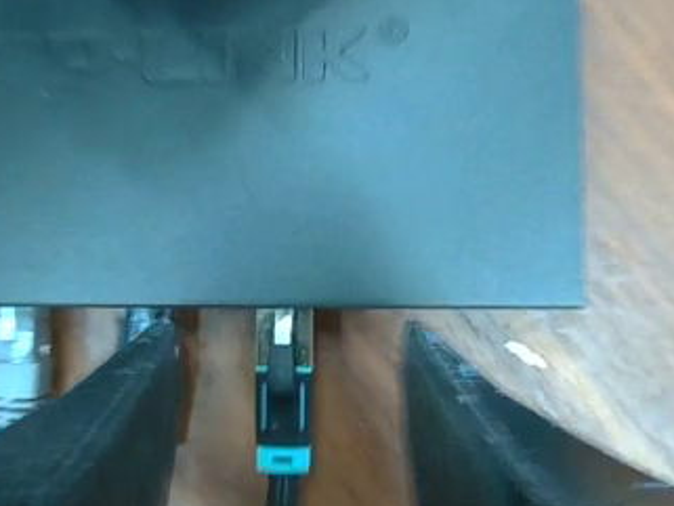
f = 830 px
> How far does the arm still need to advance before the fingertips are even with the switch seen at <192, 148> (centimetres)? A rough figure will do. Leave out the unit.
4
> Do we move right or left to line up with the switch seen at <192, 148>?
left
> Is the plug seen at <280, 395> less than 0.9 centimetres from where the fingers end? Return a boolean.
False
